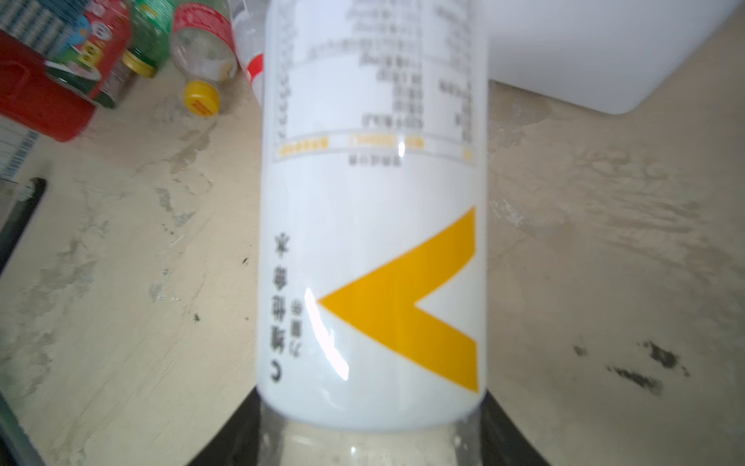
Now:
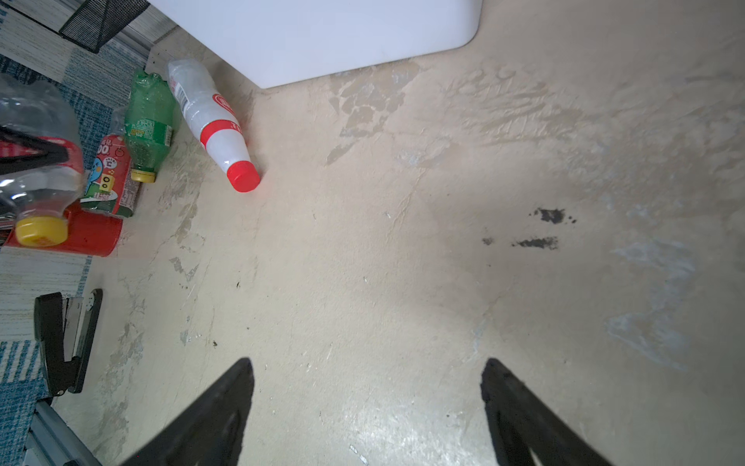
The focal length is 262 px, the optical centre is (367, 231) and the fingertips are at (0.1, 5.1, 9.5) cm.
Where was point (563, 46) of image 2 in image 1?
[732, 174]
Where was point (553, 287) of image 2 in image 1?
[642, 435]
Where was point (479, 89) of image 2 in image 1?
[617, 175]
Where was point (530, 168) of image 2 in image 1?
[653, 293]
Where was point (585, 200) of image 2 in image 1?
[706, 357]
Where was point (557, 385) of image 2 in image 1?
out of view
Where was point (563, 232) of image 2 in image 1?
[670, 380]
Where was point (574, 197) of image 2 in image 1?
[695, 349]
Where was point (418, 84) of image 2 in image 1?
[544, 131]
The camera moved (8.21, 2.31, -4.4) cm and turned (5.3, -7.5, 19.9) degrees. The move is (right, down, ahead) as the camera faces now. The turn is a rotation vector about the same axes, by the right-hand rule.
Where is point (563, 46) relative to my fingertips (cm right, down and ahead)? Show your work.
Same point in image 1: (732, 174)
Lens distortion: small
Without the rotation = (732, 174) rotated by (-5.3, 7.5, -19.9) degrees = (786, 42)
Disparity in x = 786 - 563 = 223 px
Pixels from centre = 786 - 367 = 419 px
Depth = (focal length · move right - pixels from centre · move ahead) / disparity = (262 · 8.21 - 419 · (-4.4)) / 223 = (2151.02 - (-1843.6)) / 223 = 3994.62 / 223 = 17.9 cm
Right of the camera ≈ 13.4 cm
Down from the camera ≈ -11.8 cm
From the fingertips = (right, down, depth) - fingertips = (13.4, -11.8, 17.9) - (0.1, 5.1, 9.5) = (13.3, -16.9, 8.4) cm
Between the fingers? no
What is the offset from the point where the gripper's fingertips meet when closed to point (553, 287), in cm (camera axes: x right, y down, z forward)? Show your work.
Same point in image 1: (642, 435)
Lens distortion: small
Without the rotation = (642, 435) rotated by (-5.3, 7.5, -19.9) degrees = (830, 377)
Disparity in x = 830 - 553 = 277 px
Pixels from centre = 830 - 367 = 463 px
Depth = (focal length · move right - pixels from centre · move ahead) / disparity = (262 · 8.21 - 463 · (-4.4)) / 277 = (2151.02 - (-2037.2)) / 277 = 4188.22 / 277 = 15.1 cm
Right of the camera ≈ 10.7 cm
Down from the camera ≈ 3.0 cm
From the fingertips = (right, down, depth) - fingertips = (10.7, 3.0, 15.1) - (0.1, 5.1, 9.5) = (10.6, -2.1, 5.6) cm
Between the fingers? no
